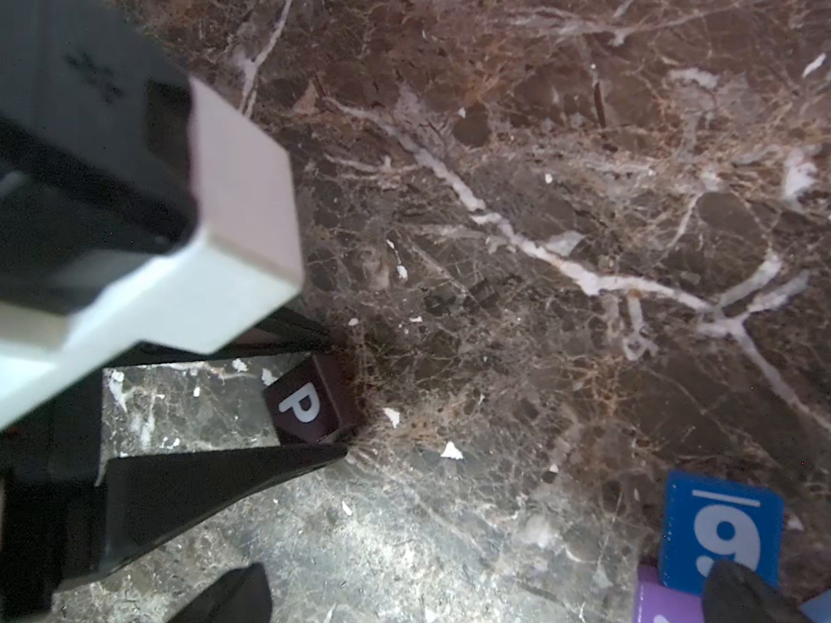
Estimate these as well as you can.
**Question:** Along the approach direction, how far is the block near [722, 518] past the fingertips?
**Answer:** 0.032 metres

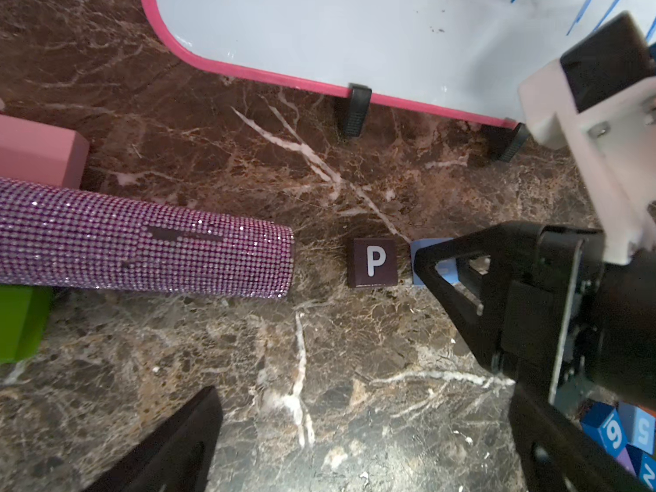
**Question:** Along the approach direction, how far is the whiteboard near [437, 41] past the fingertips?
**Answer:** 0.145 metres

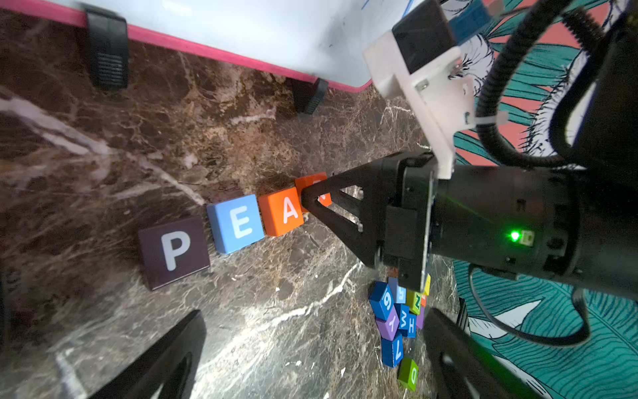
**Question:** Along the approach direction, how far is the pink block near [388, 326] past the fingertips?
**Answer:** 0.114 metres

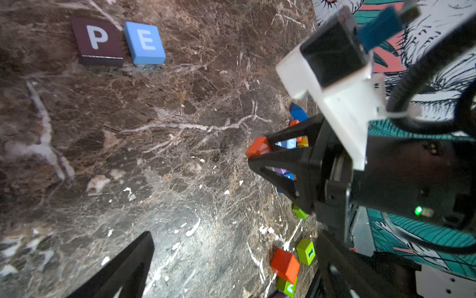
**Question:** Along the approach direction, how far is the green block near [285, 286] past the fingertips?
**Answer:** 0.075 metres

